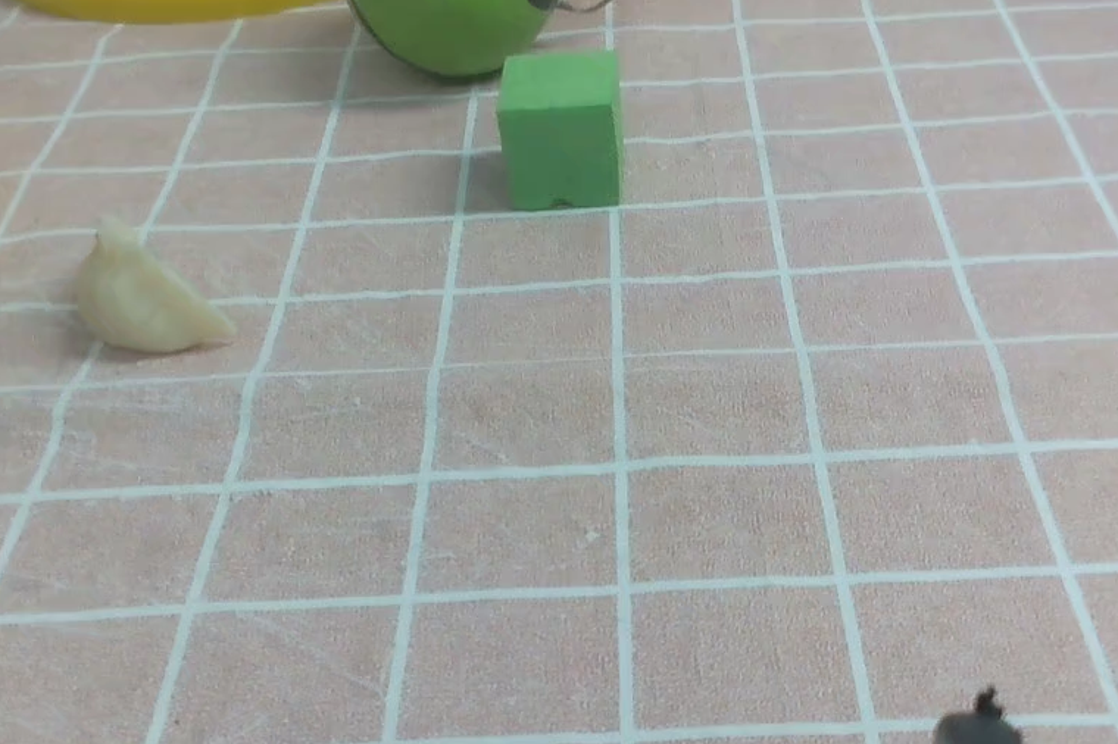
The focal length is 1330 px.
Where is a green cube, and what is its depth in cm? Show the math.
Position in the image: (562, 128)
Edges: (556, 54), (563, 206)
Span in pixels = sqrt((563 - 556)**2 + (206 - 54)**2) = 152 px
True span ~ 4.6 cm
Depth = focal length * true span / span in pixels = 1330 * 4.6 / 152 = 40.2 cm
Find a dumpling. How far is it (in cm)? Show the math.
Position in the image: (150, 315)
Edges: (107, 343), (174, 271)
Span in pixels = sqrt((174 - 107)**2 + (343 - 271)**2) = 98 px
True span ~ 2.8 cm
Depth = focal length * true span / span in pixels = 1330 * 2.8 / 98 = 38.0 cm
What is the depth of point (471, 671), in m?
0.282
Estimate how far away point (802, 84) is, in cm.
46.4
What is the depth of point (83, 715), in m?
0.280
